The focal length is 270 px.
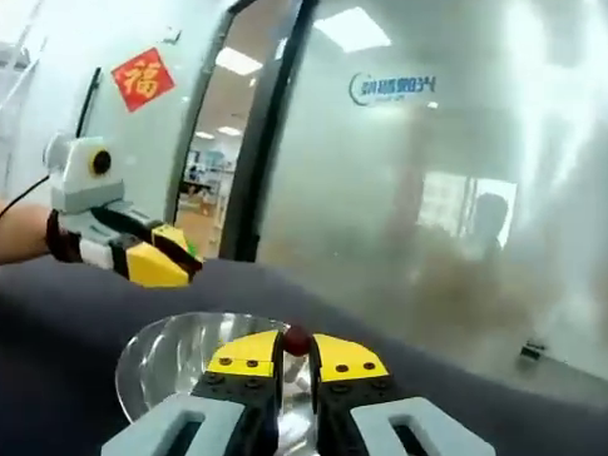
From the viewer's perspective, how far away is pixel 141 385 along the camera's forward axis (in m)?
0.138

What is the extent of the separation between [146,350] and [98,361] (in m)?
0.122

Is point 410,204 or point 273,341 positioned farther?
point 410,204

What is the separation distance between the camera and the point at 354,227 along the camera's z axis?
60.8cm

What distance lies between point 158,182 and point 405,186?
1532mm

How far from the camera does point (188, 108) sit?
1490 mm

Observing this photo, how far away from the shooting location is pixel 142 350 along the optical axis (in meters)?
0.169

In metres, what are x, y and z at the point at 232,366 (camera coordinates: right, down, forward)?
(-0.023, 0.046, 0.076)

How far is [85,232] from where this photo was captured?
0.164 metres

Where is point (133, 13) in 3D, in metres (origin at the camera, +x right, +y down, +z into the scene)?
(-1.142, -1.418, 1.041)

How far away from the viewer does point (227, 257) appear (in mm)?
891

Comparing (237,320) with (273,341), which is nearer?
(273,341)

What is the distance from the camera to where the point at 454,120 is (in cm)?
43.7

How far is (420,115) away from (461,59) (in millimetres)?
171

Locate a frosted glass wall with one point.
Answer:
(484, 152)

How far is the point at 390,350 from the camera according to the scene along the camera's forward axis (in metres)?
0.442

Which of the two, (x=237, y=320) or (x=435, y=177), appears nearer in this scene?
(x=237, y=320)

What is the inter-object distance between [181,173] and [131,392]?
5.506 ft
